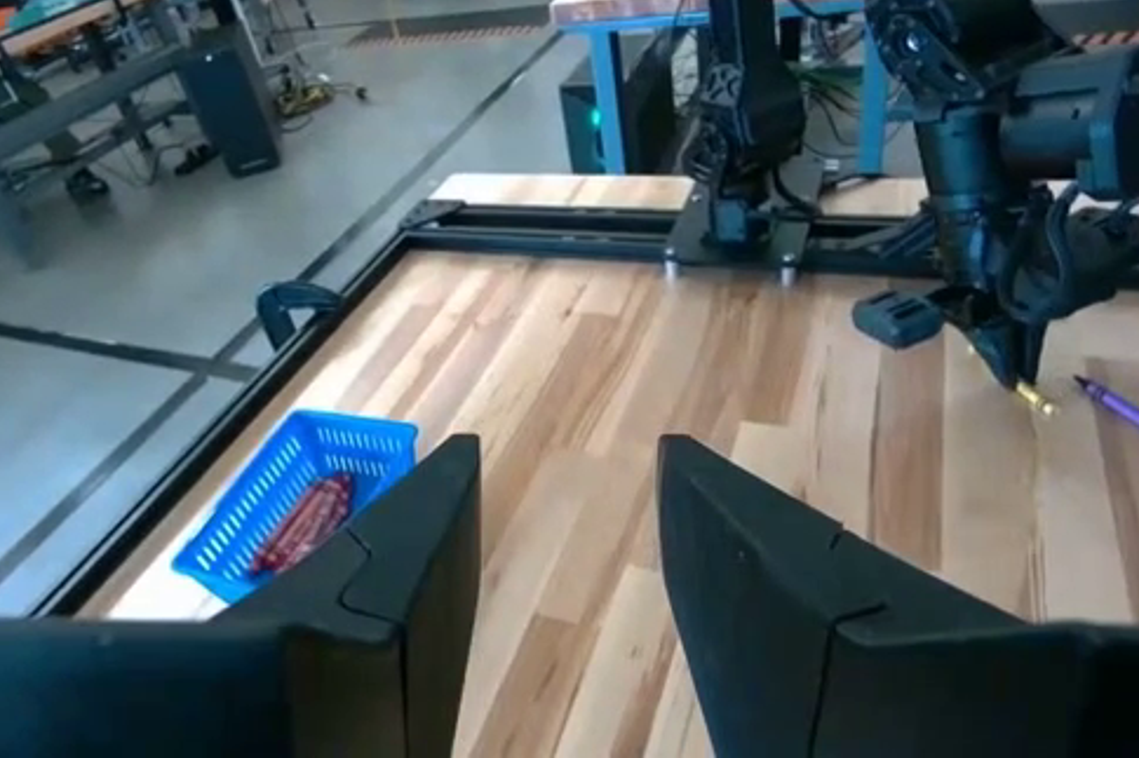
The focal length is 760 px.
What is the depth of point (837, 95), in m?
2.71
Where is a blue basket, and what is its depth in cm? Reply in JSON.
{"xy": [322, 442], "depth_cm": 58.4}
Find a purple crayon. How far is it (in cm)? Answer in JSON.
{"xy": [1121, 407], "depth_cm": 49.4}
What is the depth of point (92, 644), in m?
0.03
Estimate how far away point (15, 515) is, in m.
1.98
